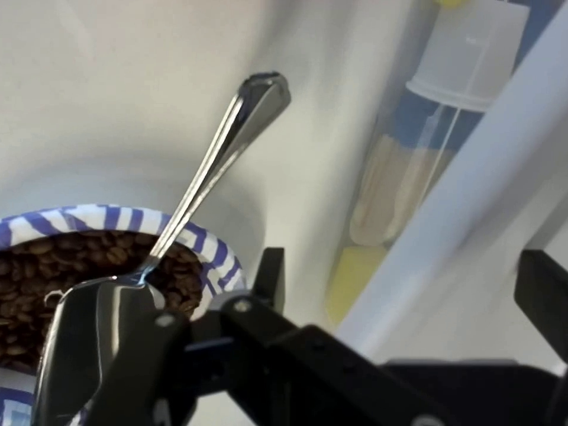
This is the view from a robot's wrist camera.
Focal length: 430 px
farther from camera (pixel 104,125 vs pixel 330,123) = Pixel 330,123
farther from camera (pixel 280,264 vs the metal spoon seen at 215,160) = The metal spoon seen at 215,160
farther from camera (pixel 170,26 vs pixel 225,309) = Pixel 170,26
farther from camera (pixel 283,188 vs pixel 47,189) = Pixel 283,188
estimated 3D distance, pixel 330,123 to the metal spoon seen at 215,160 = 0.084 m
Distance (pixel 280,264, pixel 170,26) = 0.109 m
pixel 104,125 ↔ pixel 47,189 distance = 0.040 m
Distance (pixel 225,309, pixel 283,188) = 0.142 m
